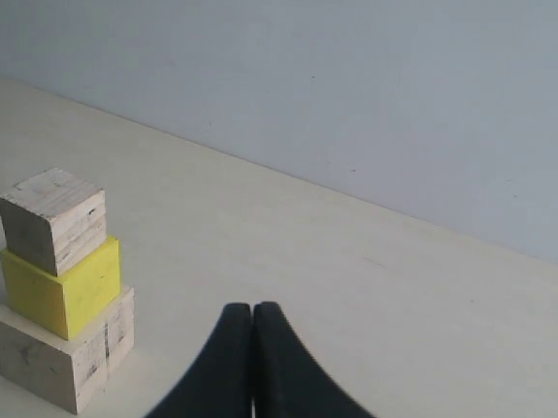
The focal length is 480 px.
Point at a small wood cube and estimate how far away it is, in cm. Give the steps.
Position in the image: (51, 213)
Opposite edges: (7, 246), (104, 193)
Span in the image = √((104 - 7)² + (246 - 193)²) = 111 px
Physical span ≈ 7.8 cm
Distance from the camera = focal length × physical span / span in the image = 480 × 7.8 / 111 = 33.7 cm
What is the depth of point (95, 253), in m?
0.36
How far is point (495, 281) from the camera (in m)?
0.62
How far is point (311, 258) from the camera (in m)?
0.61
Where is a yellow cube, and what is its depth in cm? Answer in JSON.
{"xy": [63, 302], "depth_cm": 34.2}
